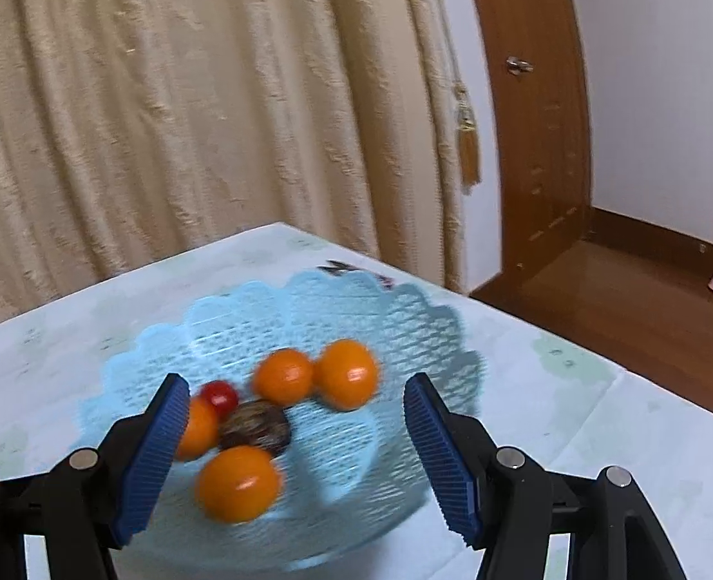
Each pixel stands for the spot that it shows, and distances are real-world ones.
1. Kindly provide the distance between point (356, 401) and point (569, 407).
Approximately 0.129 m
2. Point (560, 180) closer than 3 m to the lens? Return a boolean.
True
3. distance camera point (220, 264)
Approximately 0.468 m
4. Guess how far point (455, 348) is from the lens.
Approximately 0.202 m
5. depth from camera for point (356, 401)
Approximately 0.220 m
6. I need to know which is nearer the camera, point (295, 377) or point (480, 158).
Point (295, 377)
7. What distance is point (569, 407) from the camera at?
Approximately 0.206 m
